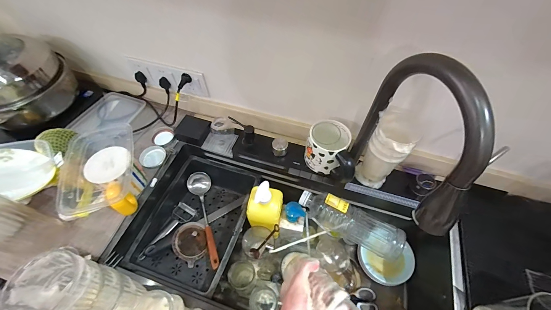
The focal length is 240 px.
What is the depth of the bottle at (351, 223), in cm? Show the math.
Endpoints: (308, 201), (404, 247)
Real size ≈ 26.6 cm
Apparent size = √((404 - 308)² + (247 - 201)²) = 106 px
Depth = focal length · real size / apparent size = 240 · 26.6 / 106 = 60.2 cm
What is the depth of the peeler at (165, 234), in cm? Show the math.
Endpoints: (187, 204), (141, 260)
Real size ≈ 20.0 cm
Apparent size = √((187 - 141)² + (260 - 204)²) = 72 px
Depth = focal length · real size / apparent size = 240 · 20.0 / 72 = 66.7 cm
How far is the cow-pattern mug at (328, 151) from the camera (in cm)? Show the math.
Endpoints: (338, 121), (339, 181)
Real size ≈ 15.1 cm
Apparent size = √((339 - 338)² + (181 - 121)²) = 60 px
Depth = focal length · real size / apparent size = 240 · 15.1 / 60 = 60.4 cm
